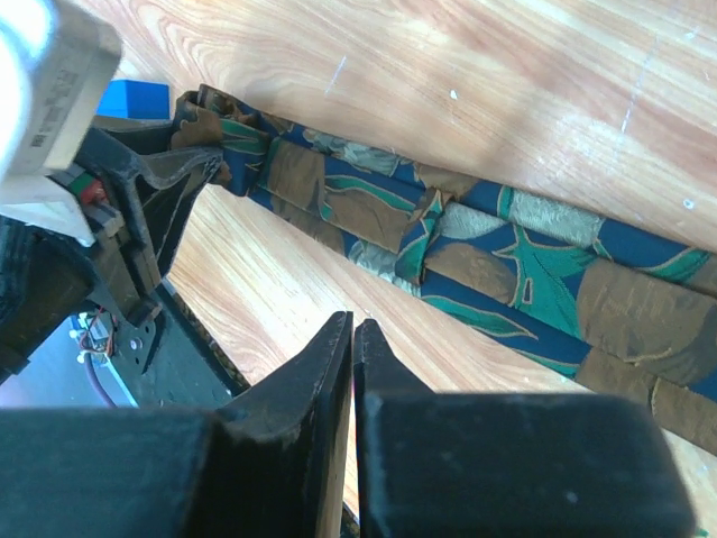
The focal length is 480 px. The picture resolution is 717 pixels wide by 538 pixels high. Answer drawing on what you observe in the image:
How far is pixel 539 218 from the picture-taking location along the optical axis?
0.19m

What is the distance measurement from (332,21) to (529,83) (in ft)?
0.37

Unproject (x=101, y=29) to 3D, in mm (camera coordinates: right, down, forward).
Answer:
(-56, -52, 105)

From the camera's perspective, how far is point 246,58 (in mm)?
293

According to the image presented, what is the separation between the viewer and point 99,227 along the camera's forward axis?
6.05 inches

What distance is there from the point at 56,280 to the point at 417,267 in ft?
0.46

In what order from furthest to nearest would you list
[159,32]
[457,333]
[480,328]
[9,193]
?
1. [159,32]
2. [457,333]
3. [480,328]
4. [9,193]

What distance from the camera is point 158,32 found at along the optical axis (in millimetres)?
343

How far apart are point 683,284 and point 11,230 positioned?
0.22 metres

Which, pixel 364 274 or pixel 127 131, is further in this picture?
pixel 364 274

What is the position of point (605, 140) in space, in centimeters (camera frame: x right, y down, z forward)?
(9.4, -4.9, 17.9)

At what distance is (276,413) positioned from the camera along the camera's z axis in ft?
0.24

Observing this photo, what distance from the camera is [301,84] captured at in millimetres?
269

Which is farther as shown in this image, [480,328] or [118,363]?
[118,363]

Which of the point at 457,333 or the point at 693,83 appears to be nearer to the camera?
the point at 693,83

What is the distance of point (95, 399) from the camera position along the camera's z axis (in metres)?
0.50

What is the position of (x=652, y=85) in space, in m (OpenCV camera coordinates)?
(0.105, -0.065, 0.167)

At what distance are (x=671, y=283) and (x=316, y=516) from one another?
0.490 ft

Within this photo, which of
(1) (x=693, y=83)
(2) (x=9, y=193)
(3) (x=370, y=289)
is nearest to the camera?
(2) (x=9, y=193)

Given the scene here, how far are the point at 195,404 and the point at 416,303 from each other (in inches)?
9.12

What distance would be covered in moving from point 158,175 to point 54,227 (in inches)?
1.98

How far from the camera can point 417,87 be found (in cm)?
22.4

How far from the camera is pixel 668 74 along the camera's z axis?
163 millimetres
